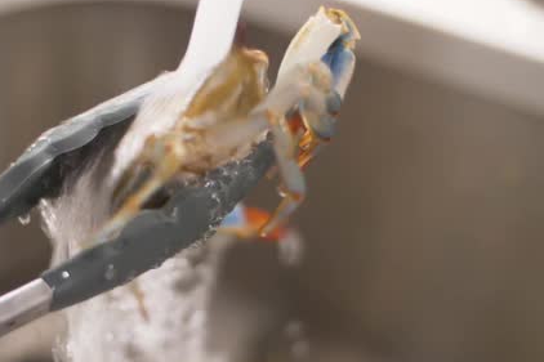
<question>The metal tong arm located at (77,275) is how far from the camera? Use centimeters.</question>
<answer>Approximately 45.9 cm</answer>
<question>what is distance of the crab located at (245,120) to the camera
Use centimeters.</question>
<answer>Approximately 46.2 cm</answer>
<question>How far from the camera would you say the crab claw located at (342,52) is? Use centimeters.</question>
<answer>Approximately 48.3 cm</answer>
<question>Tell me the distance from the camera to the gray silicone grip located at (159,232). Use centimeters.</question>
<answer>Approximately 45.8 cm</answer>
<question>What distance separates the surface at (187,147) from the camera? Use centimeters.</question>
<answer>Approximately 46.1 cm</answer>
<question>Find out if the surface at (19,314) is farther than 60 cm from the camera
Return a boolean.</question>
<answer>False</answer>
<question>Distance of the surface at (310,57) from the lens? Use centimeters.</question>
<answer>Approximately 47.6 cm</answer>
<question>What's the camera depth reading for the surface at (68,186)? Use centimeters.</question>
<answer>Approximately 49.8 cm</answer>
